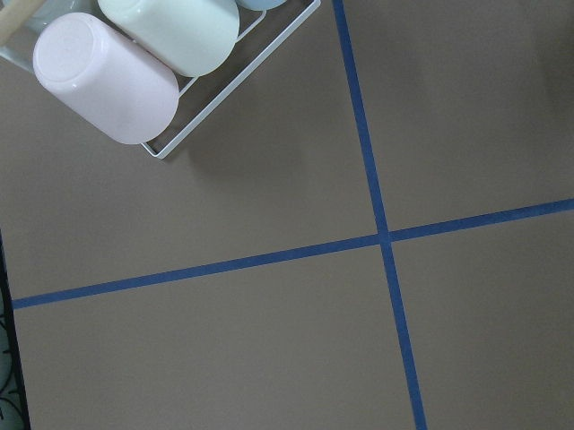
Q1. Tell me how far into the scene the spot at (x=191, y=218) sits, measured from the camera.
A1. Somewhere near 16.8 inches.

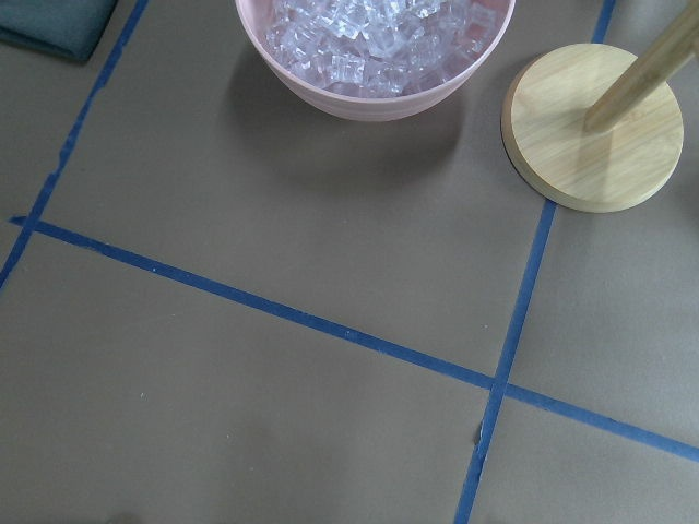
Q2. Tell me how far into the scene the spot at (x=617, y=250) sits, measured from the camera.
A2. Somewhere near 16.3 inches.

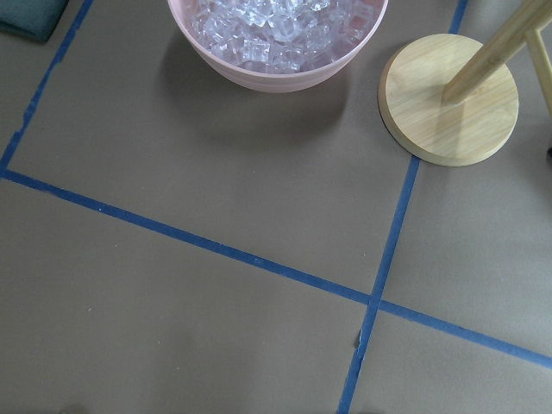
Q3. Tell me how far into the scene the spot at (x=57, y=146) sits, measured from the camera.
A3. Somewhere near 16.3 inches.

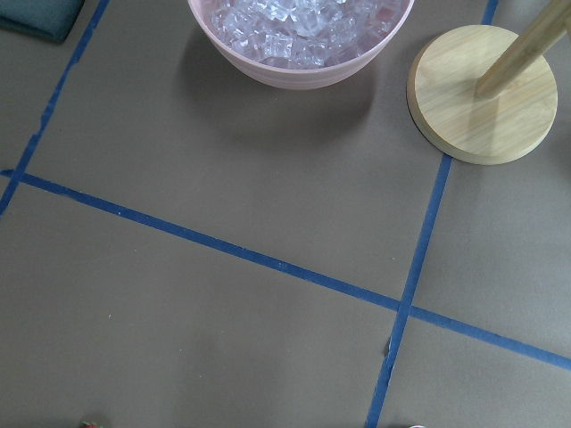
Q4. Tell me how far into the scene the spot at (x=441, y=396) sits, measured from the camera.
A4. Somewhere near 14.6 inches.

